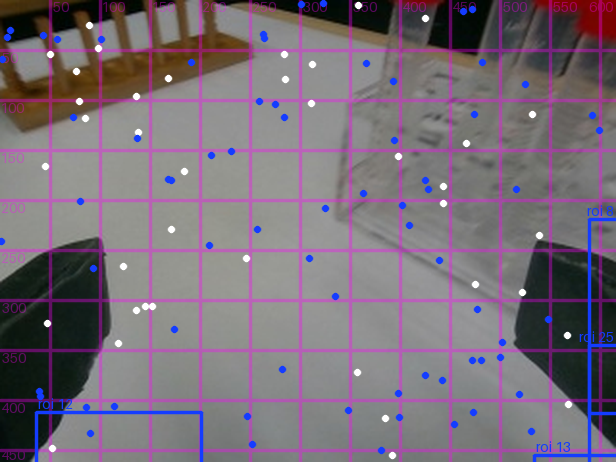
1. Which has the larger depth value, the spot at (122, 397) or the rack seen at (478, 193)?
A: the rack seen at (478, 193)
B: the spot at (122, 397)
A
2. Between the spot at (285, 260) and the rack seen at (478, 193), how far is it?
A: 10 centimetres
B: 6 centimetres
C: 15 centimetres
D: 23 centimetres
A
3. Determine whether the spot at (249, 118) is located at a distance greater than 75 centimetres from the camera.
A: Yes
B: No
B
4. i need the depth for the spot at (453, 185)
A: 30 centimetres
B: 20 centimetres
B
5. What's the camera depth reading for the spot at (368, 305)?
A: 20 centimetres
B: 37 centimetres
A
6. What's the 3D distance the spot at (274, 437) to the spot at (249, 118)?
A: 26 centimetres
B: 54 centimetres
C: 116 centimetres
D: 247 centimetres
A
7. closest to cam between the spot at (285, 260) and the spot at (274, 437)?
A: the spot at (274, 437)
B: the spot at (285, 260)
A
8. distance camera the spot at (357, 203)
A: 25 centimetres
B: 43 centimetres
A
